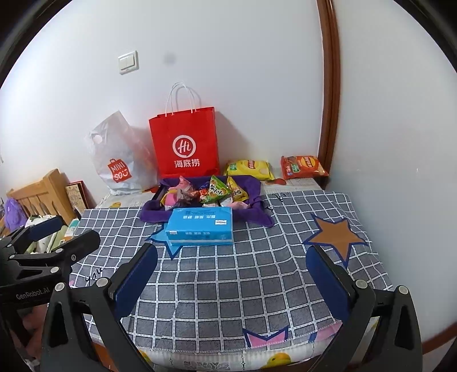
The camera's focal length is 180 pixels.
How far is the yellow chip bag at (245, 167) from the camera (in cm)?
71.2
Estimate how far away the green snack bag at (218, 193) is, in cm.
53.0
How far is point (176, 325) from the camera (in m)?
0.24
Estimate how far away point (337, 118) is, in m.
0.58
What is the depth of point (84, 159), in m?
0.66
